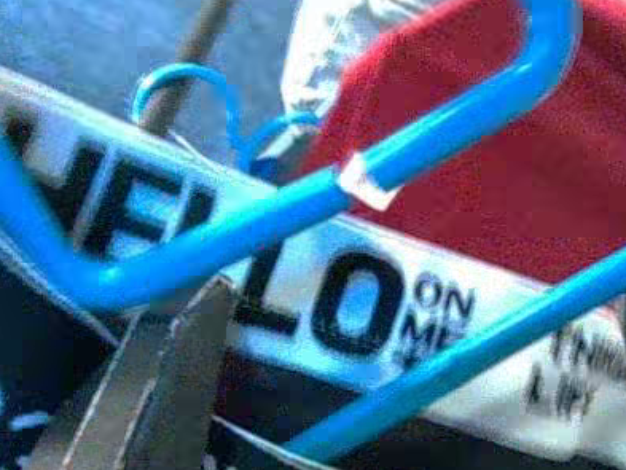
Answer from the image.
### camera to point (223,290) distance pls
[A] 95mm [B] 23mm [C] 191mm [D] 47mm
A

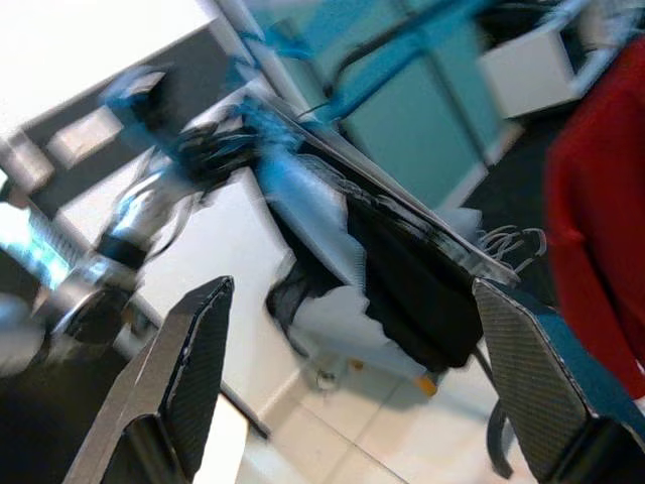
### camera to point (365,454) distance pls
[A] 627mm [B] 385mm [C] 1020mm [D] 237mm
C

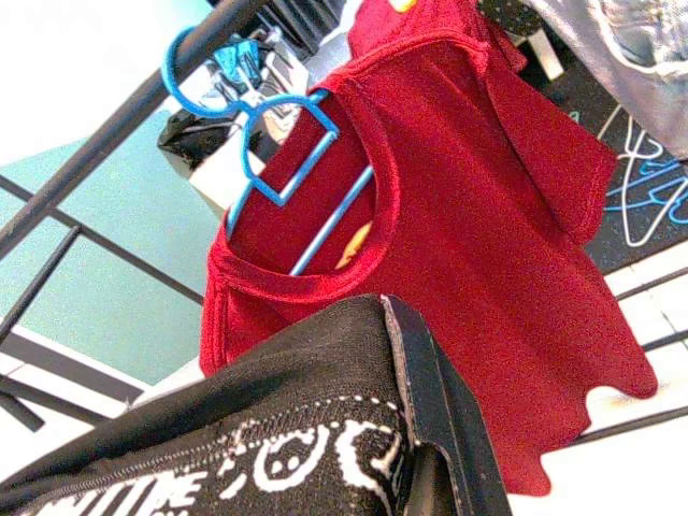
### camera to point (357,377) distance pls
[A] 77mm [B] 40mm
A

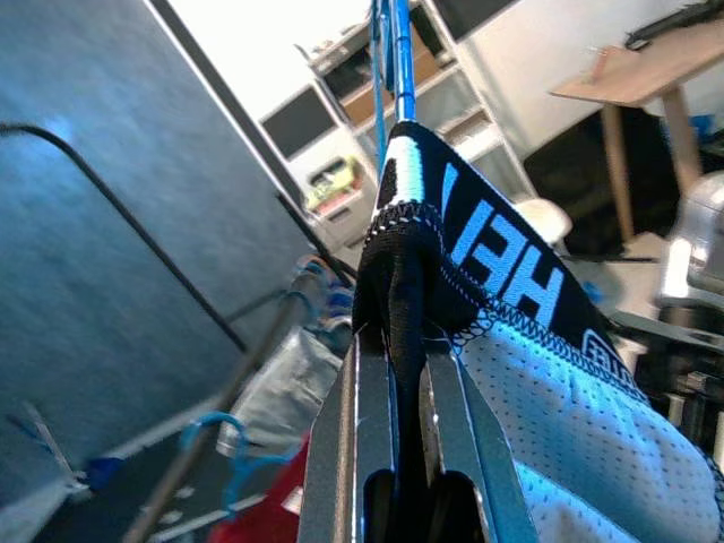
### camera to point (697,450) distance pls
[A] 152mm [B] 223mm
A

